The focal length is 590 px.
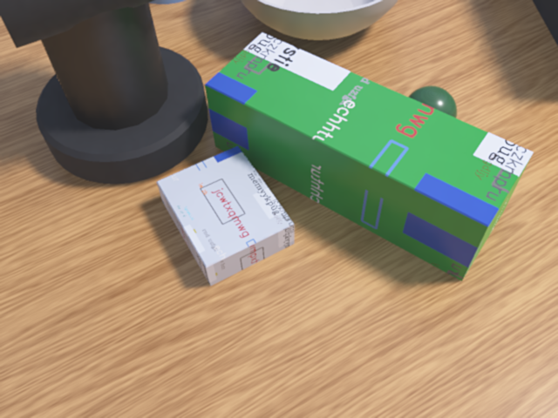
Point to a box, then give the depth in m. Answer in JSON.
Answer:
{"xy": [226, 214], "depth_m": 0.410}

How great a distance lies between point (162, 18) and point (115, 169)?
0.694 feet

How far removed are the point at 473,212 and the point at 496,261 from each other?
7.8 cm

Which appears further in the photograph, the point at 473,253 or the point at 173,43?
the point at 173,43

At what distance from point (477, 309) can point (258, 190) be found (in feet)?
0.560

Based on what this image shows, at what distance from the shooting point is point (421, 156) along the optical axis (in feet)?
1.248

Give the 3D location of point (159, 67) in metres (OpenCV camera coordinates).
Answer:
(-0.090, -0.107, 0.442)

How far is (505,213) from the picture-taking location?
43.6cm

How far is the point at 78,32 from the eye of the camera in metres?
0.374

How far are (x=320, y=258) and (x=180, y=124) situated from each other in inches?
5.86

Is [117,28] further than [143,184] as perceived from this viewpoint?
No

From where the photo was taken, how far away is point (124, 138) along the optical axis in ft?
1.453

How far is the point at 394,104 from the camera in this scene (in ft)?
1.340

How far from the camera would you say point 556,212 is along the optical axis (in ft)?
1.431

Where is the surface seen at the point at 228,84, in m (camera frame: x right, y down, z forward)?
(-0.036, -0.091, 0.424)

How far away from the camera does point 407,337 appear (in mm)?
382

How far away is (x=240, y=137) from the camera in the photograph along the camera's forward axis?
44.7 centimetres

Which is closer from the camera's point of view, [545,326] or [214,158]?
[545,326]
